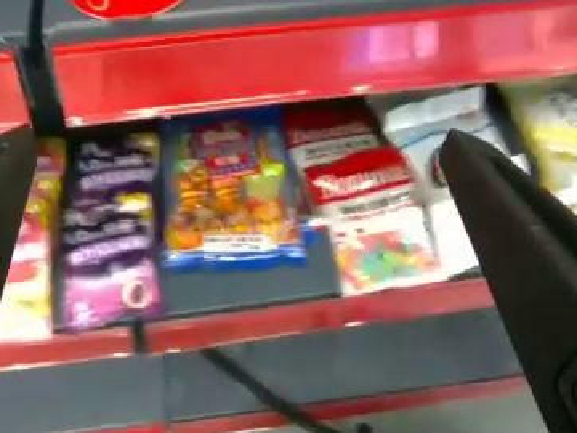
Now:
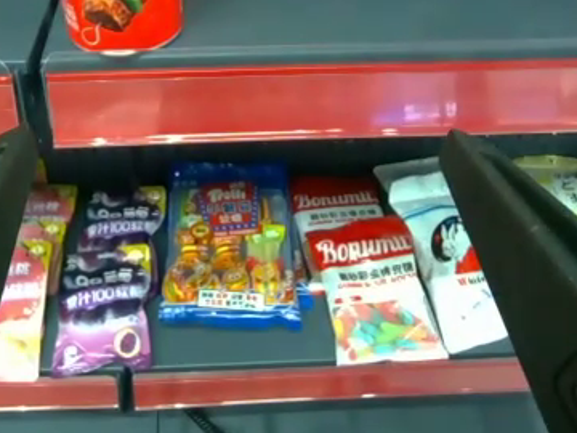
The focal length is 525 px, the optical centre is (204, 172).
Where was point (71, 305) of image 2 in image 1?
[75, 261]
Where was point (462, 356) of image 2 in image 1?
[461, 277]
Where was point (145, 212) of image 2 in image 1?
[138, 160]
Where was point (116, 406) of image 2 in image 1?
[131, 353]
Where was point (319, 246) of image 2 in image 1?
[318, 181]
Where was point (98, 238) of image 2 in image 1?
[94, 190]
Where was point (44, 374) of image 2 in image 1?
[57, 331]
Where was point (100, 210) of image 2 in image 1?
[91, 161]
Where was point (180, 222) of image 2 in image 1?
[176, 167]
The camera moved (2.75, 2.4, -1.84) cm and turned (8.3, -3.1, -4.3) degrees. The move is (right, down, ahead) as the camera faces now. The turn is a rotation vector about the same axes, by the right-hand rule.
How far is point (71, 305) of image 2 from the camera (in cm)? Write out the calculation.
In image 1: (75, 261)
Lens distortion: small
Corrected for the turn = (75, 261) rotated by (-8.3, 3.1, 4.3) degrees = (92, 331)
Parallax in y = 331 − 305 = 26 px
Pixels from centre = 331 − 172 = 159 px
Depth = (focal length × move down − pixels from centre × move ahead) ÷ parallax = (525 × 2.4 − 159 × (-1.84)) ÷ 26 = (1260 − (-292.56)) ÷ 26 = 1552.56 ÷ 26 = 59.7 cm
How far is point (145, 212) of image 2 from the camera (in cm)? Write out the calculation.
In image 1: (138, 160)
Lens distortion: small
Corrected for the turn = (138, 160) rotated by (-8.3, 3.1, 4.3) degrees = (165, 232)
Parallax in x = 165 − 145 = 20 px
Pixels from centre = 165 − 204 = -39 px
Depth = (focal length × move right − pixels from centre × move ahead) ÷ parallax = (525 × 2.75 − (-39) × (-1.84)) ÷ 20 = (1443.75 − 71.76) ÷ 20 = 1371.99 ÷ 20 = 68.6 cm
